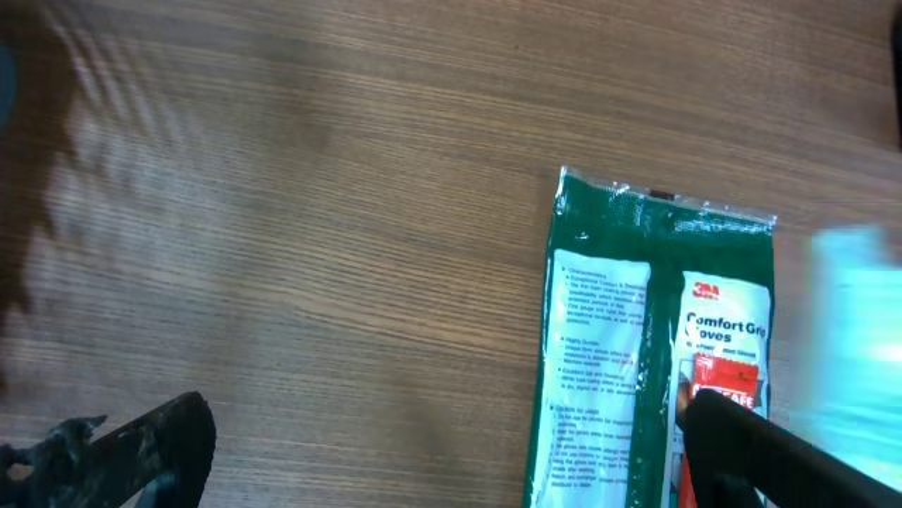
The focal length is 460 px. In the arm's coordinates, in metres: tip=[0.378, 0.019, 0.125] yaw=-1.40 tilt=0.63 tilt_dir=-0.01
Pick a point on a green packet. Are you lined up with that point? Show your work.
Green packet: pixel (658, 267)
Where the gripper would land if it went straight down: (415, 367)
Gap right in the image ≈ 0.128 m
Gap up in the image ≈ 0.052 m
Image right, in the arm's axes = (cos(yaw), sin(yaw)) = (cos(-1.40), sin(-1.40)) = (0.170, -0.985)
Image up, in the arm's axes = (-sin(yaw), cos(yaw)) = (0.985, 0.170)
Move = gap right × image right + gap up × image up = 0.128 × (0.170, -0.985) + 0.052 × (0.985, 0.170) = (0.073, -0.117) m
Goal = tip + move = (0.378, 0.019) + (0.073, -0.117) = (0.451, -0.098) m
Distance to move = √(0.073² + (-0.117)²) = 0.138 m
Lined up (within 0.02 m)? 0.138 ≥ 0.02, so no
